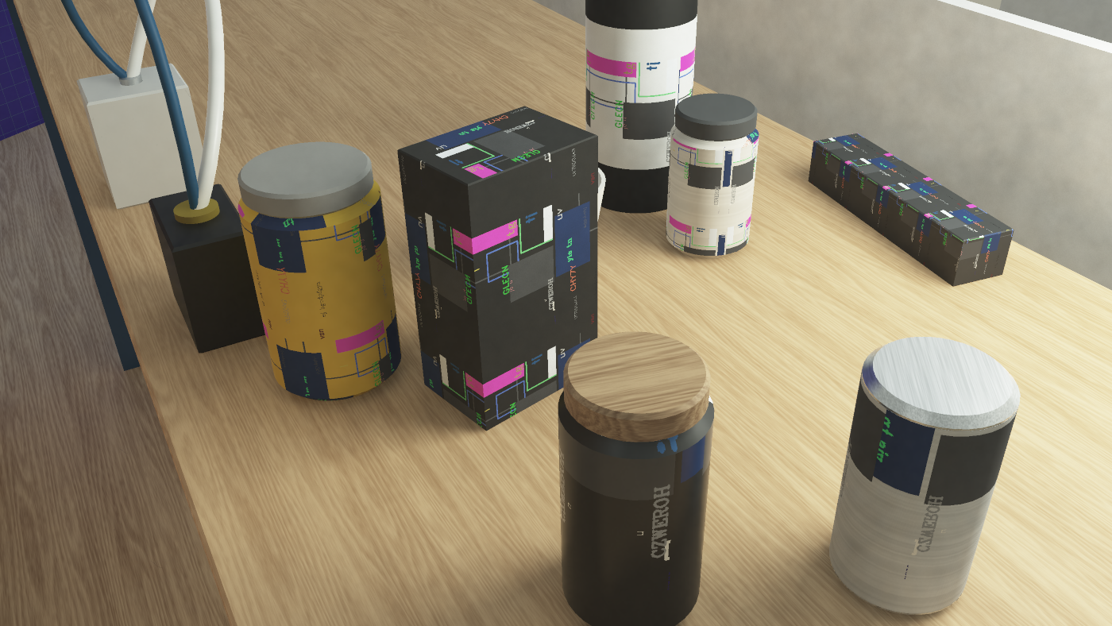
1. hey which is further back, the box located at 911,210 or the jar located at 634,478
Tell me briefly.
The box, by depth.
2. hey which is further back, pixel 826,496 or pixel 855,553
Tell me briefly.
Pixel 826,496, by depth.
3. hey which is further back, pixel 624,545 or pixel 619,112
Tell me briefly.
Pixel 619,112, by depth.
